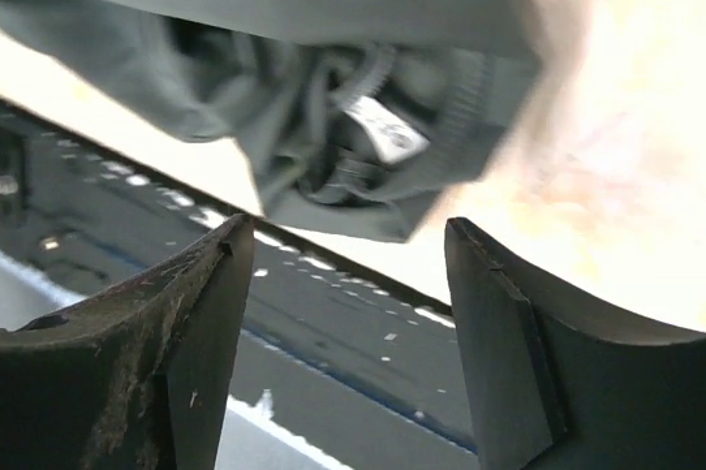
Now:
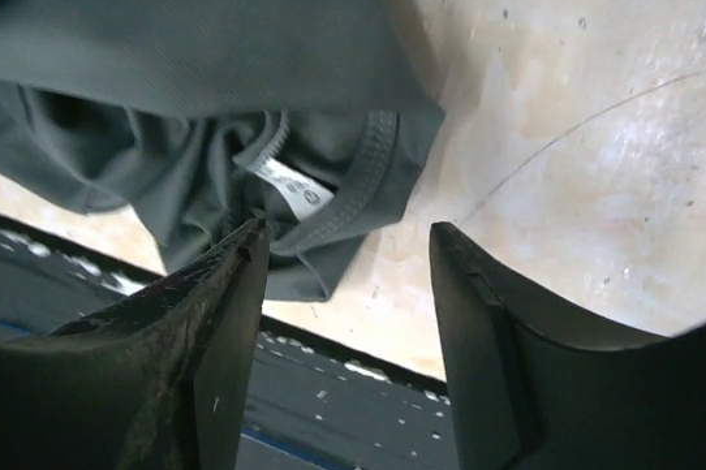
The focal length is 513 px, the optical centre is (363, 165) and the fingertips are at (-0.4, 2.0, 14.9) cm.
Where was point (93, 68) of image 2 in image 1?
out of view
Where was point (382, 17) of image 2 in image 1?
out of view
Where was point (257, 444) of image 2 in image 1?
[324, 379]
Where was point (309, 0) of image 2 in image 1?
out of view
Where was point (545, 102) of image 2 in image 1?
[651, 55]
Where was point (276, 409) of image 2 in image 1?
[346, 348]
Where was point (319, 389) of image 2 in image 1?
[389, 332]
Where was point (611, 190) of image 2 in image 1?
out of view
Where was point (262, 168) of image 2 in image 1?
[354, 107]
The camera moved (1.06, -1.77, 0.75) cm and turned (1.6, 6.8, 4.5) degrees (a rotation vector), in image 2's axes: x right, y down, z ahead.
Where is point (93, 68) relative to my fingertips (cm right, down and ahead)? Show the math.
Match in image 1: out of view, so can't triangulate
Depth by eye: about 15.1 cm
Right of the camera: about -8.1 cm
Down from the camera: about -2.9 cm
From the fingertips = (right, down, depth) - fingertips = (-8.1, -2.9, 15.1) - (-0.4, 2.0, 14.9) = (-7.7, -4.9, 0.2) cm
Between the fingers? no
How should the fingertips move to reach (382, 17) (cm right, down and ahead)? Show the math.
Match in image 1: out of view, so can't triangulate
Depth by eye: about 15.8 cm
Right of the camera = (x - centre x) * depth / focal length = (382 - 363) * 15.8 / 513 = 0.6 cm
Down from the camera = (y - centre y) * depth / focal length = (17 - 165) * 15.8 / 513 = -4.6 cm
From the fingertips = (right, down, depth) - fingertips = (0.6, -4.6, 15.8) - (-0.4, 2.0, 14.9) = (1.0, -6.6, 0.9) cm
Between the fingers? no
